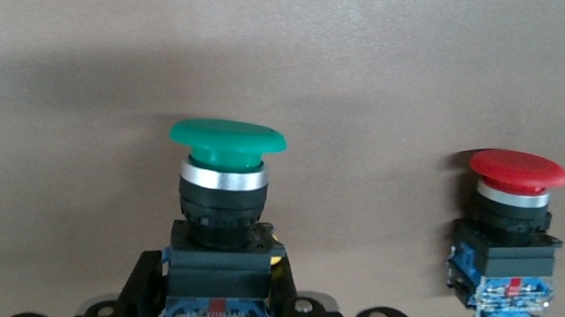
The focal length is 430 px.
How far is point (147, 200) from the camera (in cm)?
20.7
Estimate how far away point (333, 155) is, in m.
0.21
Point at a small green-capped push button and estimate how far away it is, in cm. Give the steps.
Pixel: (225, 144)
Edges: (174, 140), (280, 151)
Span in pixels = sqrt((280 - 174)^2 + (151 - 140)^2) = 107 px
Physical span: about 3.3 cm
Distance from the camera = focal length * physical span / span in pixels = 430 * 3.3 / 107 = 13.3 cm
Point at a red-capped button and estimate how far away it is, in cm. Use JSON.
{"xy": [507, 171], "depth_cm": 18.7}
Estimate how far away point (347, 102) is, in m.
0.20
